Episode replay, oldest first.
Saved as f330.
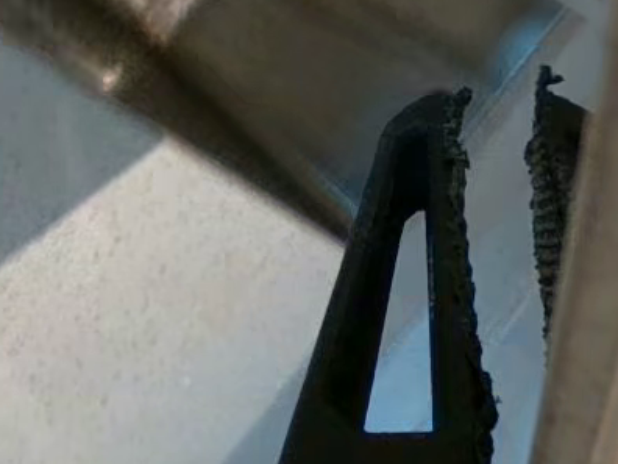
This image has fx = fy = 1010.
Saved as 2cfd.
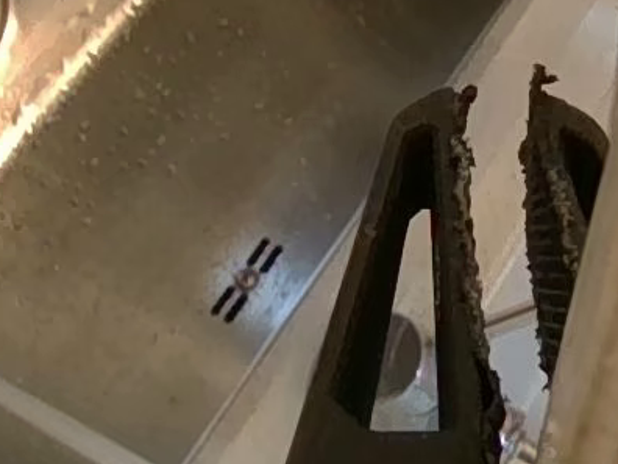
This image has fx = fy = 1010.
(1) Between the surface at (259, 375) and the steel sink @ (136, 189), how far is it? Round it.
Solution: Approx. 13 cm
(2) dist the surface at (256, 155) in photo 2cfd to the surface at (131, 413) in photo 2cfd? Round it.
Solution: Approx. 15 cm
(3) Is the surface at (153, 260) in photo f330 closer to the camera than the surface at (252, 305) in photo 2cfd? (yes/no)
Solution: Yes
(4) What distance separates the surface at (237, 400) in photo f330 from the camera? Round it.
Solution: Approx. 50 cm
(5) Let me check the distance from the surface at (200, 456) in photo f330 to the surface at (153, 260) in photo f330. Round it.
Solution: Approx. 17 cm
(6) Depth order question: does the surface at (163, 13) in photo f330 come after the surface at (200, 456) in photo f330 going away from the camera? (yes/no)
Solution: Yes
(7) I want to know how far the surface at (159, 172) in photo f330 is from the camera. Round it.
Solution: Approx. 35 cm
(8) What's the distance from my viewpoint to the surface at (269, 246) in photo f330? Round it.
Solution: Approx. 43 cm
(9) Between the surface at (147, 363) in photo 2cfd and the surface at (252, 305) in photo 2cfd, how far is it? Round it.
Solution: Approx. 6 cm
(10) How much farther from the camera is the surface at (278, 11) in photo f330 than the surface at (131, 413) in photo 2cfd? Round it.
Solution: 9 cm
